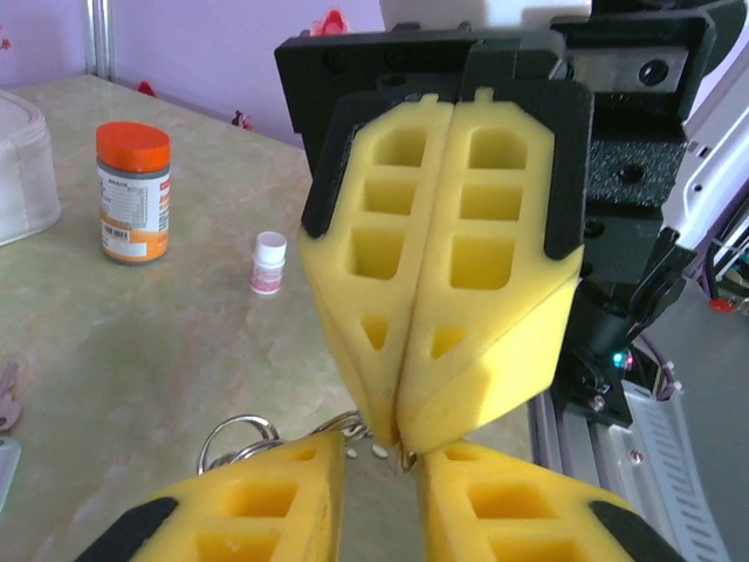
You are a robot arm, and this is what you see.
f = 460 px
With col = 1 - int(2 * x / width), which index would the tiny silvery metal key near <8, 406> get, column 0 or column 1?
column 1
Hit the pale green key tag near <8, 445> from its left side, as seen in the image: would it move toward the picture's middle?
yes
